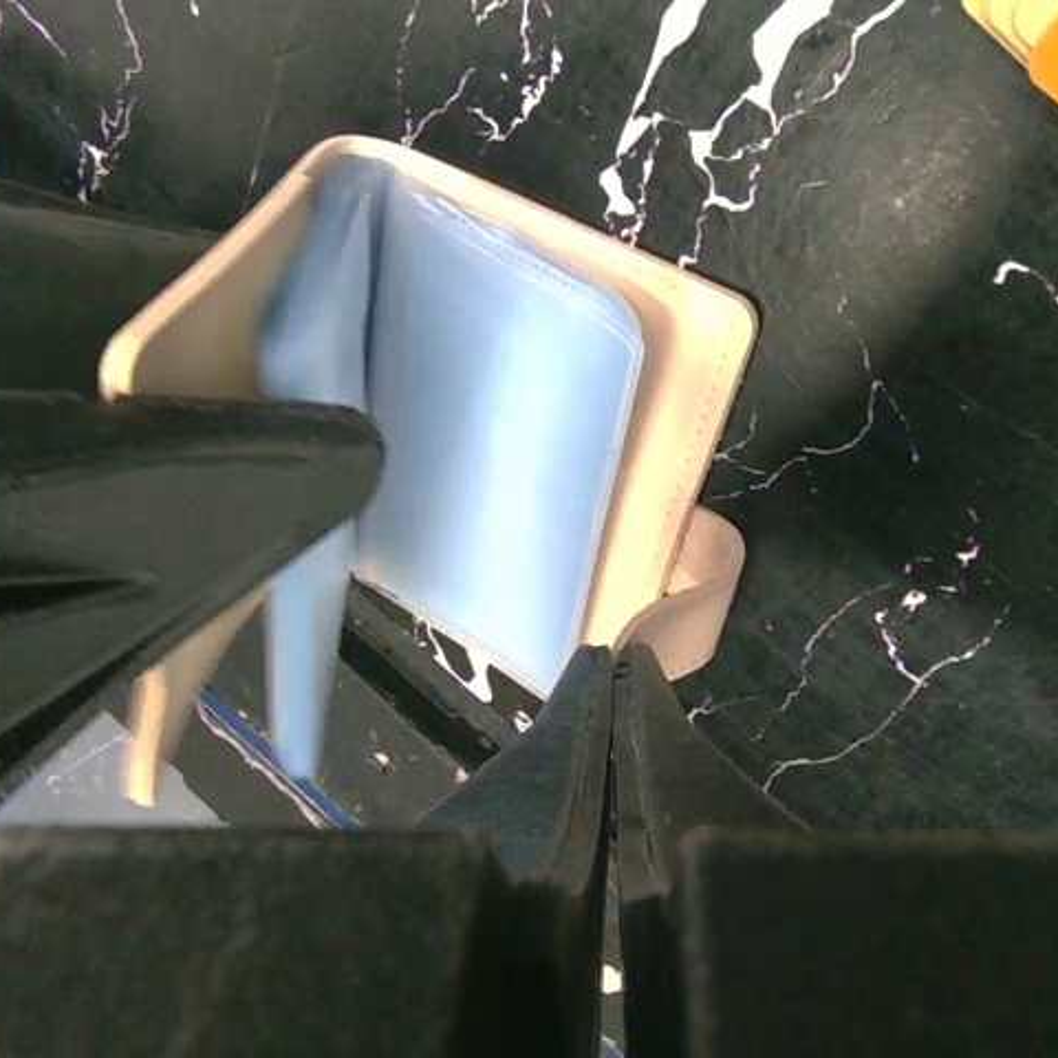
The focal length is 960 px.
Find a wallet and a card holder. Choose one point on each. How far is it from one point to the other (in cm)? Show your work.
Wallet: pixel (556, 351), depth ≈ 15.7 cm
Card holder: pixel (186, 351), depth ≈ 12.4 cm
Offset across the image ≈ 4.6 cm
Depth offset = 15.7 - 12.4 = 3.3 cm
Straight-line distance = √(offset across the image² + depth offset²) = √(4.6² + 3.3²) = 5.7 cm
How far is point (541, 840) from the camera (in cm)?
7.4
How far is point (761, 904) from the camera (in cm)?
3.2
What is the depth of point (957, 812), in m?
0.184
